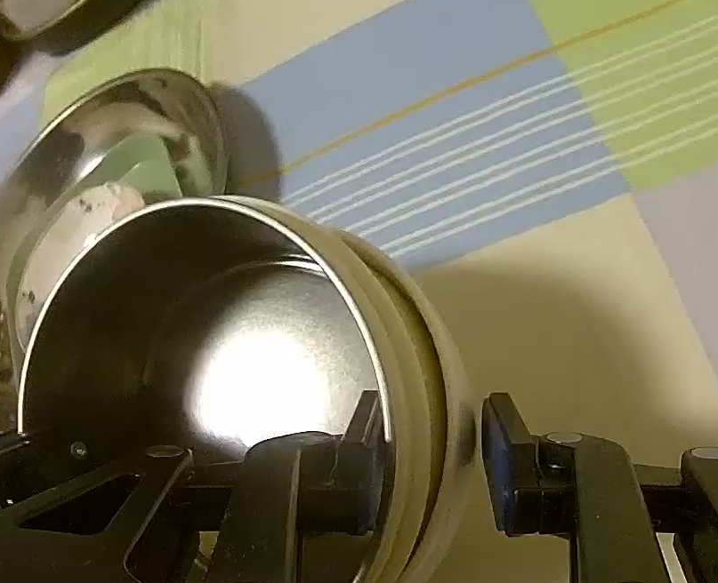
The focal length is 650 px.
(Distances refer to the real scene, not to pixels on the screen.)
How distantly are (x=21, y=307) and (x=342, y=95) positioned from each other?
212mm

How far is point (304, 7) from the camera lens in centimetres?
34.4

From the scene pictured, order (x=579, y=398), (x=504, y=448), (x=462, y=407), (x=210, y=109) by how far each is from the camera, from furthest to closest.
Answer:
(x=210, y=109) → (x=579, y=398) → (x=462, y=407) → (x=504, y=448)

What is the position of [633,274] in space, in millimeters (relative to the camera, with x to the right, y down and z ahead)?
(89, -5, 204)

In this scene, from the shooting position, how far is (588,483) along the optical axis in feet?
0.272

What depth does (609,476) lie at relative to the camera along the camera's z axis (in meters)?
0.084

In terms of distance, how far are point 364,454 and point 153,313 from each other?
96mm

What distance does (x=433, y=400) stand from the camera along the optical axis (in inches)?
5.02

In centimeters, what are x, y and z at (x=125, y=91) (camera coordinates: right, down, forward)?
(-13.6, -11.2, 35.2)

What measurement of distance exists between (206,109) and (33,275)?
5.66 inches

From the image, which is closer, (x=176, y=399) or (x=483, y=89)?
(x=176, y=399)

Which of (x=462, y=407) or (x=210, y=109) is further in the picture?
(x=210, y=109)

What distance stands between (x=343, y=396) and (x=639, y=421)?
9.2cm

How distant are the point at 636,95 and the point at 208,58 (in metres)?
0.251

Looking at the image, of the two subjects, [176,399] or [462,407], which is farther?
[176,399]

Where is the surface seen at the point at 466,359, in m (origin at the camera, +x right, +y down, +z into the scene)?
(0.036, 0.023, 0.223)

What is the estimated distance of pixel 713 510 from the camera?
0.232ft

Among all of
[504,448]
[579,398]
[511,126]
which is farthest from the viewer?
[511,126]

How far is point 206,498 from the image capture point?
91 millimetres

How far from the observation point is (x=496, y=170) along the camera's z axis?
0.245m

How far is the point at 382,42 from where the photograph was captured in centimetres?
30.3

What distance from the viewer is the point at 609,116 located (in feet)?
0.747

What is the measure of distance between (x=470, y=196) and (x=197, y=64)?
218mm
